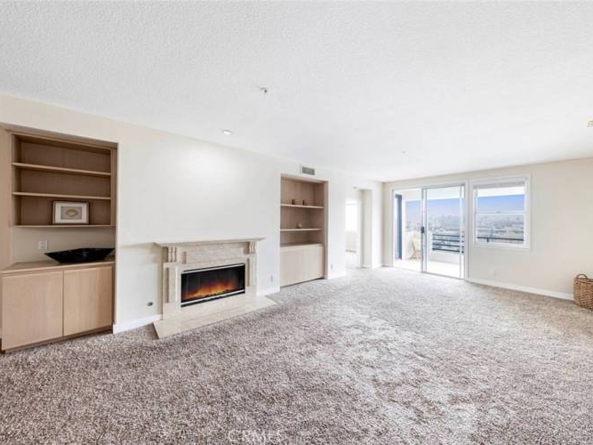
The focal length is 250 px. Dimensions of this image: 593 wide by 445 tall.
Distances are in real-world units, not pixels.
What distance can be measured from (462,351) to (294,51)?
3.19 m

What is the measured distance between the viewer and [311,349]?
8.64 ft

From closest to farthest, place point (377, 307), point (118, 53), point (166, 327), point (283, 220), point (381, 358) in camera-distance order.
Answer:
point (118, 53) < point (381, 358) < point (166, 327) < point (377, 307) < point (283, 220)

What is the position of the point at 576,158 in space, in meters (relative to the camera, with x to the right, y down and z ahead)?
(4.88, -1.10, 4.03)

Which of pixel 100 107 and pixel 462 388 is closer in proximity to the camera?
pixel 462 388

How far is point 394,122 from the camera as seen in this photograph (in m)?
2.84

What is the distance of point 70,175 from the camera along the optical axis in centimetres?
329

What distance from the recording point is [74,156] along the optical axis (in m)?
3.30

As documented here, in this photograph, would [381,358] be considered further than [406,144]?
No

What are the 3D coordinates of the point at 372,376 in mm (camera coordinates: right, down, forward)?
(684, 1364, 2150)

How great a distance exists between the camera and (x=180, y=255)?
354 cm

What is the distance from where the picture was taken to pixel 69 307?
2922 millimetres

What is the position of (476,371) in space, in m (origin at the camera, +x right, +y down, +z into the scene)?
(1.66, 1.36, 2.17)

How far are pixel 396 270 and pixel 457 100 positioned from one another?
512cm

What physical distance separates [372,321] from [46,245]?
4.22m

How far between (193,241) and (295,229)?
2305 millimetres

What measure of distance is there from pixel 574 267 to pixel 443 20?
207 inches

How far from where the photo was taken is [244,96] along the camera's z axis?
2381 millimetres

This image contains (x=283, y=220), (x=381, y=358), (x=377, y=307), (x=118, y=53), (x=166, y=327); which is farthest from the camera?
(x=283, y=220)

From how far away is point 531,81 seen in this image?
190 centimetres

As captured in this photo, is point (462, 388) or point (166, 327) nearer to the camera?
point (462, 388)

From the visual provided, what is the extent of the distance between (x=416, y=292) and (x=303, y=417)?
3670mm

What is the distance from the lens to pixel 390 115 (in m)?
2.66
